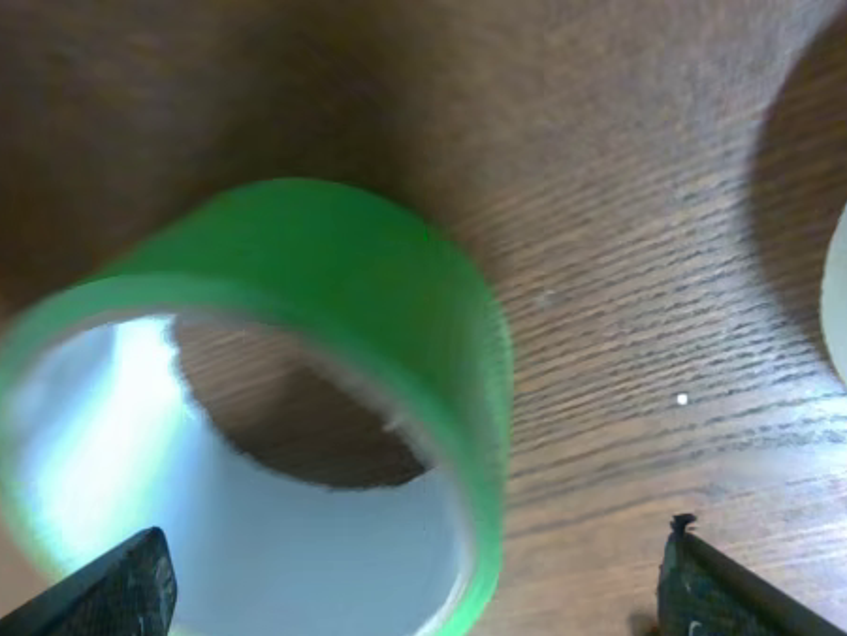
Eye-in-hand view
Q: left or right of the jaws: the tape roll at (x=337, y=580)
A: The tape roll at (x=337, y=580)? left.
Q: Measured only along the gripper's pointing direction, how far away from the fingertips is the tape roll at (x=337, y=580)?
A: 3.0 cm forward.
